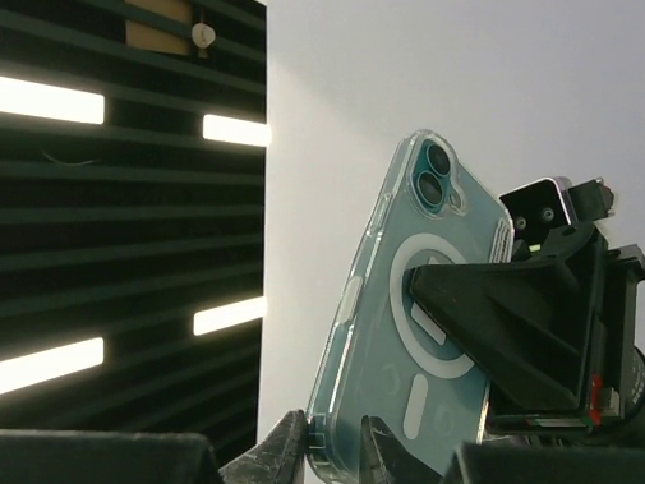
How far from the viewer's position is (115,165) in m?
2.081

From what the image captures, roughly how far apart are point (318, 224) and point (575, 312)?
1.527 feet

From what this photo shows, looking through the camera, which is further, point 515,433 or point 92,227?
point 92,227

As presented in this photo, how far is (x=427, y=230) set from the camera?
0.186 m

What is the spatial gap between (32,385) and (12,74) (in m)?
1.139

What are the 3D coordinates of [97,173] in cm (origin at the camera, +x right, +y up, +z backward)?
(-89.3, 27.5, -200.6)

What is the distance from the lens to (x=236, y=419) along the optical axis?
104.47 inches

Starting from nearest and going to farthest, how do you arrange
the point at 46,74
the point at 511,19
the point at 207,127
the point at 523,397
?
the point at 523,397 → the point at 511,19 → the point at 46,74 → the point at 207,127

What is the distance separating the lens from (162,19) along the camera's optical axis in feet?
6.693

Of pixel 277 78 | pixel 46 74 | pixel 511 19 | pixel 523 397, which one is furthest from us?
pixel 46 74

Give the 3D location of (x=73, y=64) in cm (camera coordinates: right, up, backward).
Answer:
(-93.6, 66.8, -188.3)

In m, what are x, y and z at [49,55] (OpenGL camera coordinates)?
(-0.989, 0.676, -1.813)

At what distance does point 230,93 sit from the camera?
235.0 centimetres

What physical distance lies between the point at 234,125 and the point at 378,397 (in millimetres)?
2387

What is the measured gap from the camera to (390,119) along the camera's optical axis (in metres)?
0.586

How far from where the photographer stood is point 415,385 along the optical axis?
16.8 cm

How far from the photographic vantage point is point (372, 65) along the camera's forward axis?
0.595 metres

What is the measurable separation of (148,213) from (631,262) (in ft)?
7.145

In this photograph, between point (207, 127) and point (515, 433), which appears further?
point (207, 127)

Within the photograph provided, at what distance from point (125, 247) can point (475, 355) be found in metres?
2.158

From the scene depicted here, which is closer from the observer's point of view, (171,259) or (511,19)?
(511,19)

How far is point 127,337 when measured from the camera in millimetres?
2214

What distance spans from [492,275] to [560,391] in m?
0.050
